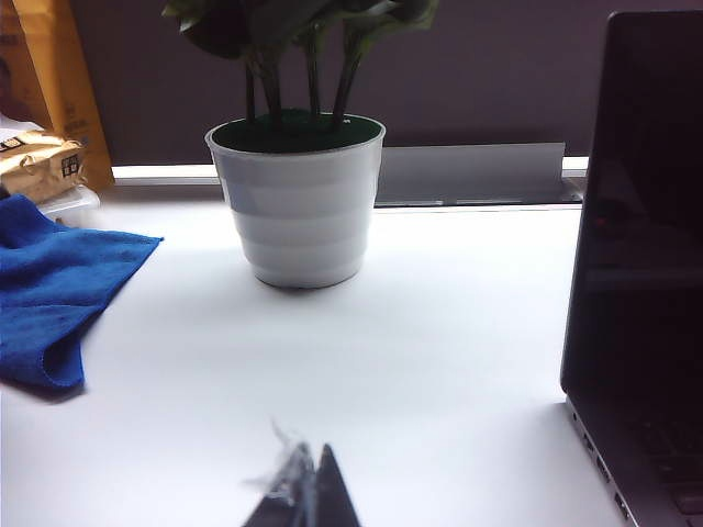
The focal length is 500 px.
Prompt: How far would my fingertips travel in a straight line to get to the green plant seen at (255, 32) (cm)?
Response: 33.8 cm

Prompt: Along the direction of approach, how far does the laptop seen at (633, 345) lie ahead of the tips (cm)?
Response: 16.9 cm

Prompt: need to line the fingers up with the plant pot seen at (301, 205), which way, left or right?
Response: left

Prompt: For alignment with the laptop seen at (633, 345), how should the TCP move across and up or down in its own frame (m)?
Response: right by 0.165 m; down by 0.102 m

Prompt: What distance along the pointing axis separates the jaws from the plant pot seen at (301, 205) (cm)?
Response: 30.3 cm

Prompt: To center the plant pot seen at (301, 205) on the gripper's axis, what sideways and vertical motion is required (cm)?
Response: left by 4.1 cm; down by 7.1 cm

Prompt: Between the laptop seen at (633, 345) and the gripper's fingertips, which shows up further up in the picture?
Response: the laptop seen at (633, 345)

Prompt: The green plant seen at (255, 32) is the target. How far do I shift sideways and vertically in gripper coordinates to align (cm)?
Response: left by 6.9 cm; up by 5.1 cm

